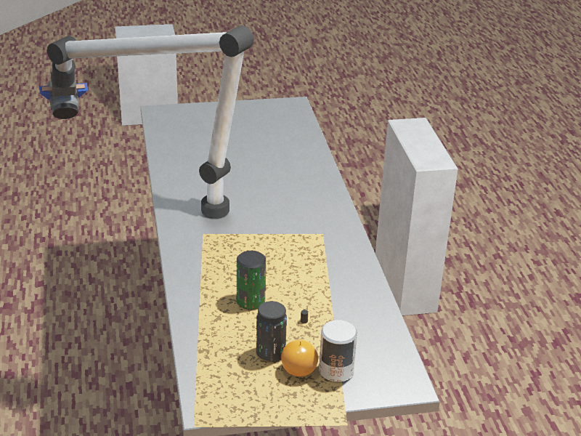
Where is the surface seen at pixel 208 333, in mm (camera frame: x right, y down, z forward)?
(-177, 250, 2188)

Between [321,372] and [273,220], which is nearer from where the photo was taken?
[321,372]

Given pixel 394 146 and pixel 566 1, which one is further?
pixel 566 1

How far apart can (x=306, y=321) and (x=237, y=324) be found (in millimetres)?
154

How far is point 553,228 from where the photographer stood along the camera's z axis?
4.059 metres

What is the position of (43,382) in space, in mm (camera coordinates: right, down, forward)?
(-790, 526, 3222)

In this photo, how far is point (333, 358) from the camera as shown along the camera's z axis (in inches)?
80.05

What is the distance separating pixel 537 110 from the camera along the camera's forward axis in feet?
16.173

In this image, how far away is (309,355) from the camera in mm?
2045

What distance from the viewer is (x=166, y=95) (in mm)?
4616

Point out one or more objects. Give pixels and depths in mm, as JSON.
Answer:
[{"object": "jar", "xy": [271, 330], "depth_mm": 2065}]

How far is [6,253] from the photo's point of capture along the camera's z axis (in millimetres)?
3800

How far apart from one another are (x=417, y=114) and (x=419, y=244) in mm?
1580

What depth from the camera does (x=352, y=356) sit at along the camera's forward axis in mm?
2046

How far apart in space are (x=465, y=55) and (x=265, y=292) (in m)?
3.490

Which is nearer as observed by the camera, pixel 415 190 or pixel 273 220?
pixel 273 220

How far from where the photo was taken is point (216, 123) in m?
2.420

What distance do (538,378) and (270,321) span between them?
155.4 centimetres
